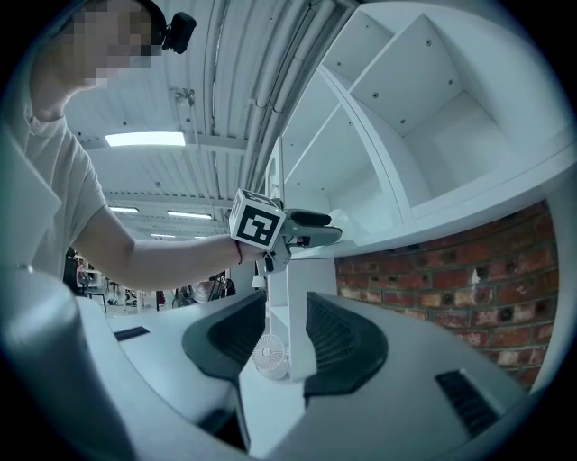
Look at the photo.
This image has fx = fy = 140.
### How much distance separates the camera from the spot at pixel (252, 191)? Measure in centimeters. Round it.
232 centimeters

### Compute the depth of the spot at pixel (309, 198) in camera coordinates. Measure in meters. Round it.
0.61 meters

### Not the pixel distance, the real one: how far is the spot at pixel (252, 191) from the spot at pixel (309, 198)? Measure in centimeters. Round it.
191 centimeters

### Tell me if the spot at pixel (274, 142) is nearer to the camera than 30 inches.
No

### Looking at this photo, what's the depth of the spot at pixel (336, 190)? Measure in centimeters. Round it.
61 centimeters

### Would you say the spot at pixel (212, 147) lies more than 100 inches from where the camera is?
No

